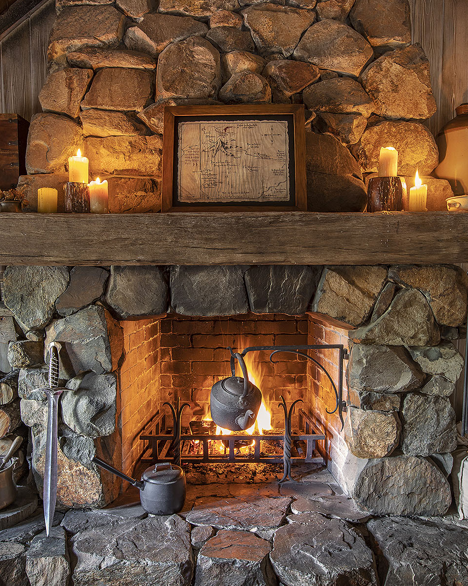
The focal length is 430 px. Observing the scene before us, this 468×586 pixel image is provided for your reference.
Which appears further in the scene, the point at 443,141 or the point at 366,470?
the point at 443,141

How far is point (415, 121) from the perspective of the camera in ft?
6.24

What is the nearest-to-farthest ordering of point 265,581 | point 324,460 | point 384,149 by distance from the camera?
point 265,581 < point 384,149 < point 324,460

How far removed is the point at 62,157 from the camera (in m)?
1.85

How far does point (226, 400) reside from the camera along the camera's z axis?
5.88ft

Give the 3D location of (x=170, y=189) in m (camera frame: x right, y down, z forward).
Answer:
(-0.26, -0.42, 1.73)

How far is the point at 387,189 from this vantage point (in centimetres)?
164

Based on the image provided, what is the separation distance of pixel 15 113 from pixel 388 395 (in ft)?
7.22

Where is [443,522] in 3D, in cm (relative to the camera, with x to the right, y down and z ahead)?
(81, 89, 165)

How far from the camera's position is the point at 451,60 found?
84.6 inches

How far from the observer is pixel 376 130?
1.88m

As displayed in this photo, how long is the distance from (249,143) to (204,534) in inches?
60.3

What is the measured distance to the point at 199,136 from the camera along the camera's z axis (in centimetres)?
178

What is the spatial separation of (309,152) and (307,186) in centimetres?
14

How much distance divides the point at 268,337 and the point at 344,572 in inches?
48.9

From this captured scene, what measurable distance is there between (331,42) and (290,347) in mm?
1334

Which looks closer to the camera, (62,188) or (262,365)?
(62,188)

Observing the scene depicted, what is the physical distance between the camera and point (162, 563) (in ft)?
4.75

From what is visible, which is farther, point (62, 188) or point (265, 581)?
point (62, 188)

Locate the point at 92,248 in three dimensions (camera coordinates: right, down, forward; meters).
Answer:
(-0.51, -0.16, 1.54)

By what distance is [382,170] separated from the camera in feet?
5.58

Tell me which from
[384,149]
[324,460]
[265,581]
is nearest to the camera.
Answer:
[265,581]

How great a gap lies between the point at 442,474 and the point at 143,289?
1.39 metres
